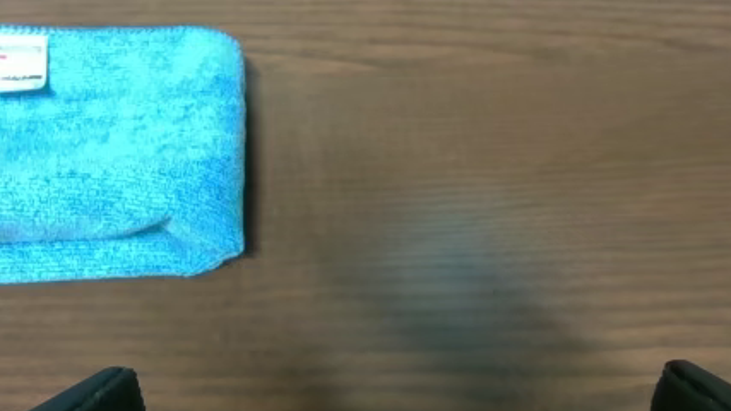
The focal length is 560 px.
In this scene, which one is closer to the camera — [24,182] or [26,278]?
[24,182]

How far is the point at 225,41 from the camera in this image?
0.868ft

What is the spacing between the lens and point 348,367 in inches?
8.19

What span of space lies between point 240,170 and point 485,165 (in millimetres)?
113

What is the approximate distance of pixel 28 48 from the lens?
24.9 centimetres

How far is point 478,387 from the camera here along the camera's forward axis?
0.664 ft

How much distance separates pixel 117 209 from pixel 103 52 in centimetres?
9.4

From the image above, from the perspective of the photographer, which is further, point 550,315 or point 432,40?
point 432,40

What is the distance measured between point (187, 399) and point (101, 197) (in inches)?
3.08

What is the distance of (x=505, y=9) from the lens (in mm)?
332

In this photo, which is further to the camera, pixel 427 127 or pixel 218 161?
pixel 427 127

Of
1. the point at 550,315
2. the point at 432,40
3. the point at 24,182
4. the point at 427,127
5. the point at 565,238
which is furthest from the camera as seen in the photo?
the point at 432,40

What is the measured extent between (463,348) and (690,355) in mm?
87

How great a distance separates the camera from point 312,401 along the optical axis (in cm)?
20.1

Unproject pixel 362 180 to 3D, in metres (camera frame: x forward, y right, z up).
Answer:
(0.258, -0.001, 0.012)

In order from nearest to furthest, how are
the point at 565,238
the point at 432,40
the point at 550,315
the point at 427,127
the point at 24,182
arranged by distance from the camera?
the point at 24,182
the point at 550,315
the point at 565,238
the point at 427,127
the point at 432,40

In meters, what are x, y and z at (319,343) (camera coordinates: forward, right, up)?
(0.214, -0.017, -0.052)

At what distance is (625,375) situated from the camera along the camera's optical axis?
0.668 feet

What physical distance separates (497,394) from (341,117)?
0.496 feet

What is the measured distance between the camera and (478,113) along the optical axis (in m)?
0.282

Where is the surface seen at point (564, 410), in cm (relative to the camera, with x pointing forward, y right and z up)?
(19.7, 7.1, -7.3)

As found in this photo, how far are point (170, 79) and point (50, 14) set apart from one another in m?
0.143

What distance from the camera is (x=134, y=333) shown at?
0.218m
